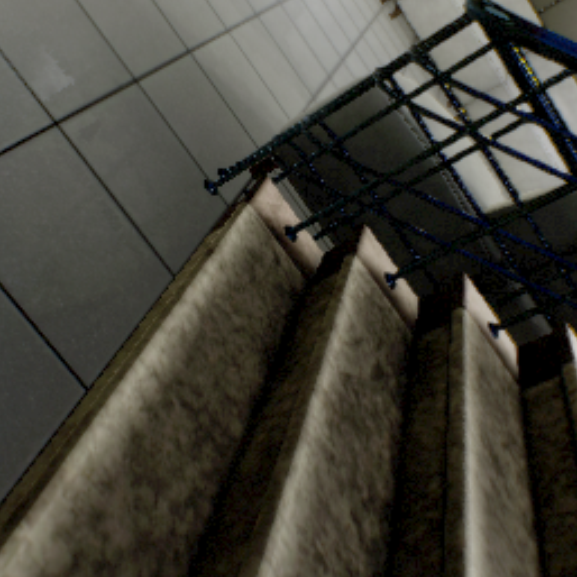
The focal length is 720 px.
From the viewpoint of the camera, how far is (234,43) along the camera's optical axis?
3035mm

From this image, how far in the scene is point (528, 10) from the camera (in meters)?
7.15

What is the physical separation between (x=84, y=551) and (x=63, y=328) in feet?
1.74

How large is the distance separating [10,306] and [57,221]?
0.95 ft

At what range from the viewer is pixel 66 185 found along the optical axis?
1688 millimetres

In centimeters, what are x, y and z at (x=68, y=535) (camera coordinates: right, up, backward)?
(-33, -36, -107)

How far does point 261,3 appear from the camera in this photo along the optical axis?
362 cm

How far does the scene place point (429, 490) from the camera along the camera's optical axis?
1553 millimetres

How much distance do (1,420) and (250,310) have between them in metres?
0.69

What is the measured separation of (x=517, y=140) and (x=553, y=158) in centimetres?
40

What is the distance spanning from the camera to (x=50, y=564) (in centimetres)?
103

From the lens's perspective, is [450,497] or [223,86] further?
[223,86]

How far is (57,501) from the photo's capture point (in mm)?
1081

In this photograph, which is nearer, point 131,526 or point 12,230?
point 131,526

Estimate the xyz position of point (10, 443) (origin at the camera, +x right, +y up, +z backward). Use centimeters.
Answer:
(-49, -27, -127)

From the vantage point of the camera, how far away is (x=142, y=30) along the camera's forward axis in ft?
7.78

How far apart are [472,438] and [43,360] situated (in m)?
0.93

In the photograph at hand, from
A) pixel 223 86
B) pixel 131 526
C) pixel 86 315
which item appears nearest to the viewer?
pixel 131 526

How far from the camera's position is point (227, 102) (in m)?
2.70

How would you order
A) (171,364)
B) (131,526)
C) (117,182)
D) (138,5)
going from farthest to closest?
(138,5)
(117,182)
(171,364)
(131,526)

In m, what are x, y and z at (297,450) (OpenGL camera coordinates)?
(0.01, -0.29, -1.35)

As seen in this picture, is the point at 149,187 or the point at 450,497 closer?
the point at 450,497

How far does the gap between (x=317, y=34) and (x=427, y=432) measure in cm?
315
